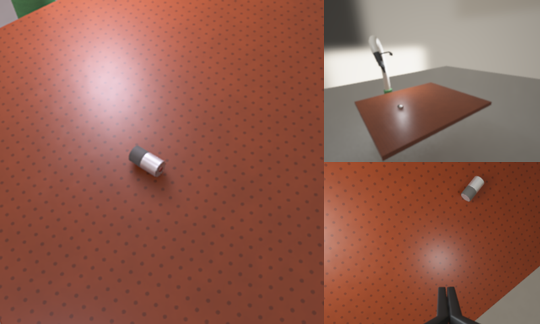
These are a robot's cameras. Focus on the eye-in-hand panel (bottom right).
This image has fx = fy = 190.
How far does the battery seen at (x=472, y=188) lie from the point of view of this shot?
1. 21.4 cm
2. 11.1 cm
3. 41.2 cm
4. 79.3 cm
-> 3
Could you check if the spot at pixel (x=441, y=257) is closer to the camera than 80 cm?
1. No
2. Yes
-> 2
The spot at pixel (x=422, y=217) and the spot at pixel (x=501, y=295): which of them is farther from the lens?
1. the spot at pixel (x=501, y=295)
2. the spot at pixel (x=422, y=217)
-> 1
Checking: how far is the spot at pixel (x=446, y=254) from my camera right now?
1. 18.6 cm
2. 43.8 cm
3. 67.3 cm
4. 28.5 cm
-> 2
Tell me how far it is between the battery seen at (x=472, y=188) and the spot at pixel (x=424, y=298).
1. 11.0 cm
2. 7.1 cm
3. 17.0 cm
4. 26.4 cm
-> 4
